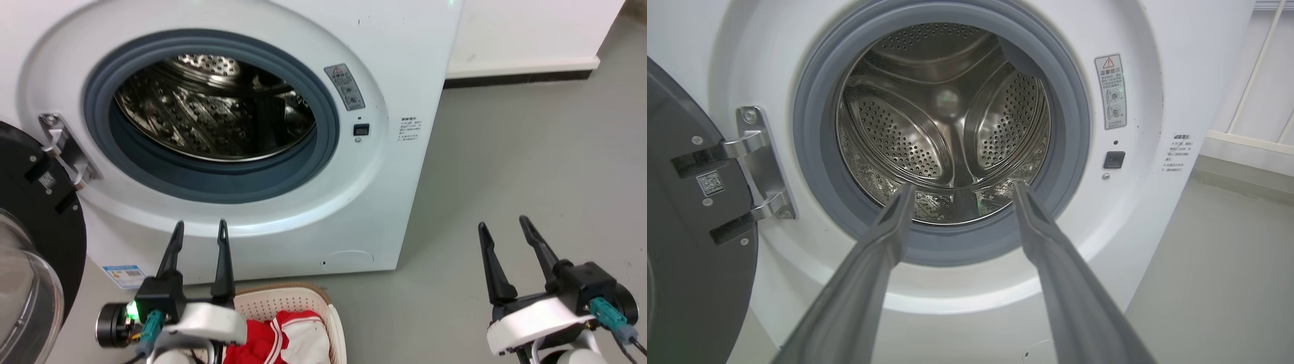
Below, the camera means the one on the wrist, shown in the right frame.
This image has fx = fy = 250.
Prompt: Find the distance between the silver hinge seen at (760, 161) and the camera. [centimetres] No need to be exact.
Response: I'd say 28 centimetres.

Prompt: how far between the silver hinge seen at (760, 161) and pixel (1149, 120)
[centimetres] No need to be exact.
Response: Around 45 centimetres.

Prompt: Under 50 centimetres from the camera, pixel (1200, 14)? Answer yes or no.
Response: yes

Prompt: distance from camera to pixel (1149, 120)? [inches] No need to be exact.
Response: 11 inches, roughly.

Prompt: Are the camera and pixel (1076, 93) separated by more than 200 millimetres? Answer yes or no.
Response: yes

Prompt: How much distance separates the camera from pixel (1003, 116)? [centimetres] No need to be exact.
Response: The depth is 67 centimetres.

